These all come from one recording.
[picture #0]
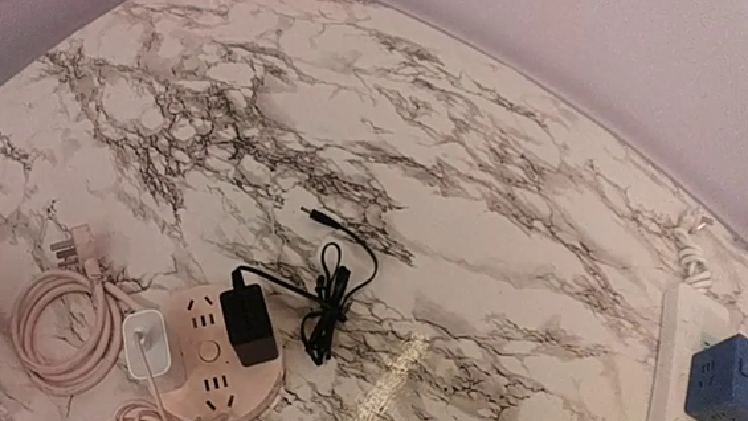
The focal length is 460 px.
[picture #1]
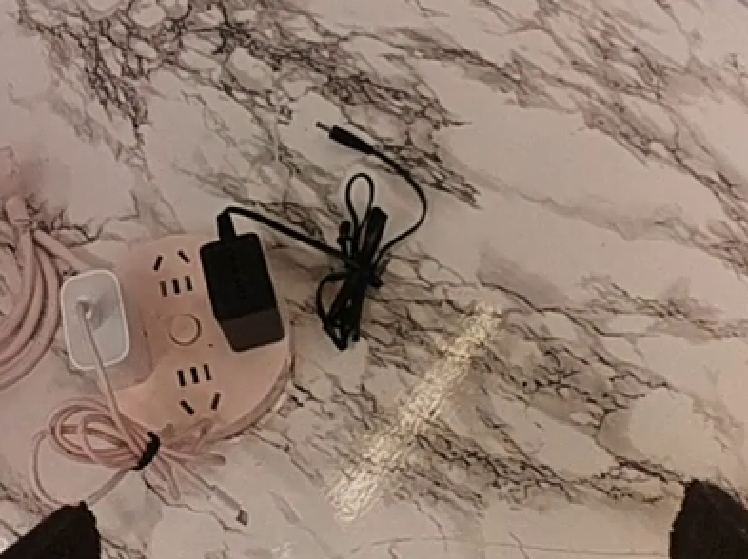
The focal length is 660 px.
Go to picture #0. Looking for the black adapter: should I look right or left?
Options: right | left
left

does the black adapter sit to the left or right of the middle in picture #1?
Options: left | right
left

